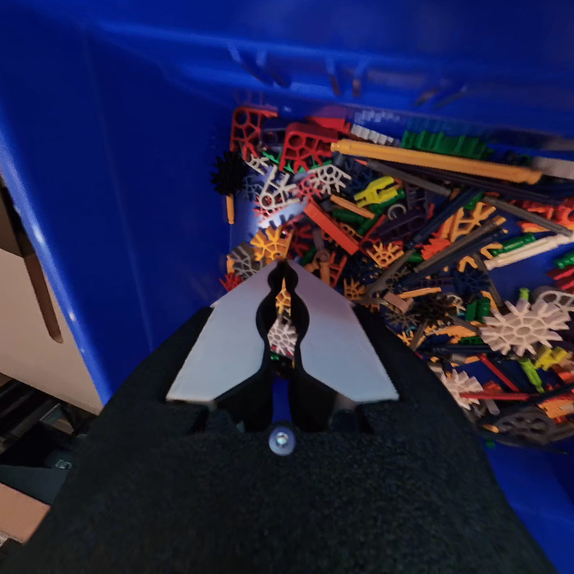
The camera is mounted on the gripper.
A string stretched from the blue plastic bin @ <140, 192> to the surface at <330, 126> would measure 3 inches.
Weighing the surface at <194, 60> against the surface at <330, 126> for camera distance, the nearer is the surface at <194, 60>.
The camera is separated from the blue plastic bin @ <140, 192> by 4 inches.
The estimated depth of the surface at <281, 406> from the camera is 8 inches.
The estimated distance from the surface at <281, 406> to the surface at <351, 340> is 5 inches.
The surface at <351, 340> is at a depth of 3 inches.
